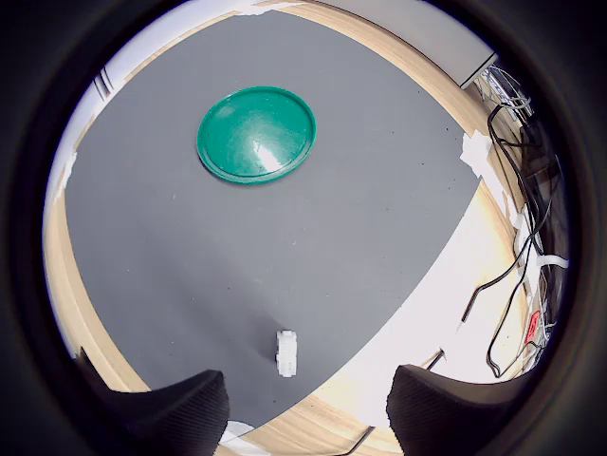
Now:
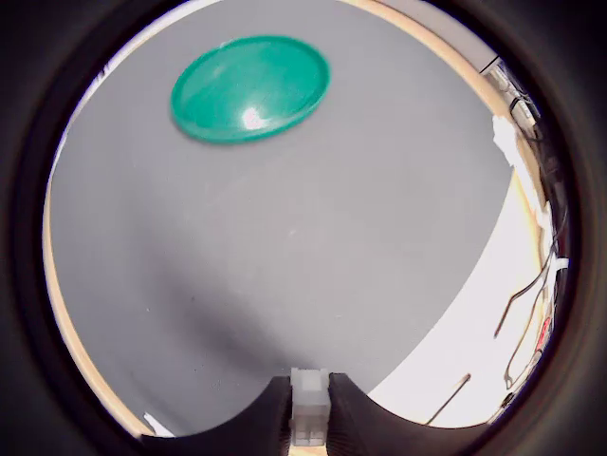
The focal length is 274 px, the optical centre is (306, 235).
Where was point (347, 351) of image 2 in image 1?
[330, 324]
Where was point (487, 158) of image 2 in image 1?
[450, 177]
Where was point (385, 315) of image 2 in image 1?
[356, 300]
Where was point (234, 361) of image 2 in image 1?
[253, 333]
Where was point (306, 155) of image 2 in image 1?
[299, 192]
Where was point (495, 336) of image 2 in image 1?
[463, 320]
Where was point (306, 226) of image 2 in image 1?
[300, 241]
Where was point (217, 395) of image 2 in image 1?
[239, 363]
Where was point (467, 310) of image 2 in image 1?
[425, 299]
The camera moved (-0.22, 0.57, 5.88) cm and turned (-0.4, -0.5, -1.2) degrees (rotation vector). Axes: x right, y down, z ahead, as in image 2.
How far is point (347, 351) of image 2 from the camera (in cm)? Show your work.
Match in image 1: (330, 324)
Lens distortion: too large to triangulate
Estimated depth ≈ 10.7 cm
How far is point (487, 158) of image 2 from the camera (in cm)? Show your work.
Match in image 1: (450, 177)
Lens distortion: too large to triangulate
Estimated depth ≈ 13.0 cm
